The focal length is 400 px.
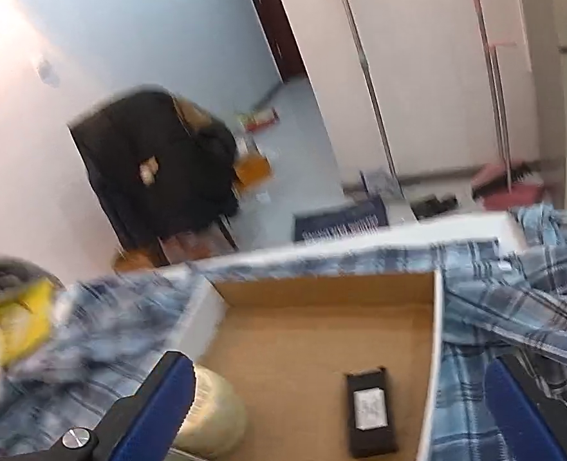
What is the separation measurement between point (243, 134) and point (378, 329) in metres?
3.031

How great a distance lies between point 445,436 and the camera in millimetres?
234

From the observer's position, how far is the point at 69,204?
6.202 feet

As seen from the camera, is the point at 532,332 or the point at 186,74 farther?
the point at 186,74

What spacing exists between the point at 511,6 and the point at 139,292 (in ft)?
5.116

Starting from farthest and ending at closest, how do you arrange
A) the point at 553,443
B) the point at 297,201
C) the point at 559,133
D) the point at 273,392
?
the point at 297,201 → the point at 559,133 → the point at 273,392 → the point at 553,443

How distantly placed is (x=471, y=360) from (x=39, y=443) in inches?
19.35

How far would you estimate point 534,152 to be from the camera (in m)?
1.471

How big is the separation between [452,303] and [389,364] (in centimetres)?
7.7

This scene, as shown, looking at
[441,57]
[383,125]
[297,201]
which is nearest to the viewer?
[441,57]

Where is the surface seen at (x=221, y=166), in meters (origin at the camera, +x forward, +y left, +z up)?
(1.588, 0.254, 0.260)

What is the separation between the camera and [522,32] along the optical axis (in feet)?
3.937

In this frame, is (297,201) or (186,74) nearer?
(297,201)

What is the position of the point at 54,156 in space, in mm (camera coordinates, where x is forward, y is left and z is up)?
(1814, 1220, 393)

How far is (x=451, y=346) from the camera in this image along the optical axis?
29.5 centimetres

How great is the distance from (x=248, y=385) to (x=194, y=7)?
11.443 feet

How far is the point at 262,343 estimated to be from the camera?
14.79 inches

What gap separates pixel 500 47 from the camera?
1.273m

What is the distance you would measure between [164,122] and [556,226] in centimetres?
143.7

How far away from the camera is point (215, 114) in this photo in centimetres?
324.0

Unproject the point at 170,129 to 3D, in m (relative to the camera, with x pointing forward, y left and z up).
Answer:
(1.487, 0.450, 0.395)

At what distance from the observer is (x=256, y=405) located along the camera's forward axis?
1.051 feet
